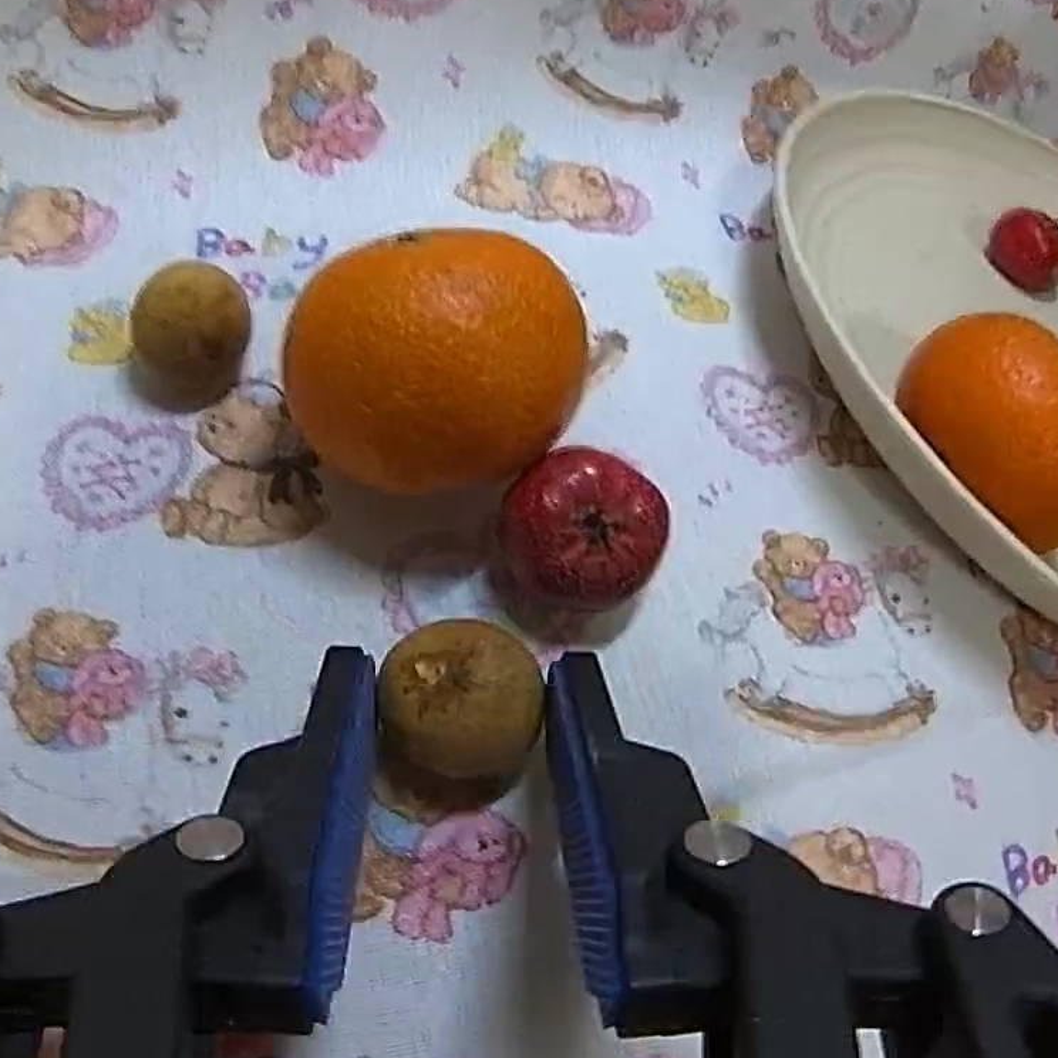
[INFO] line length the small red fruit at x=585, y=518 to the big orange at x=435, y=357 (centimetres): 3.4
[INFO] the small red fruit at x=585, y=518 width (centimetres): 2.6
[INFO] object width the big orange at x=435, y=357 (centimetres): 4.8
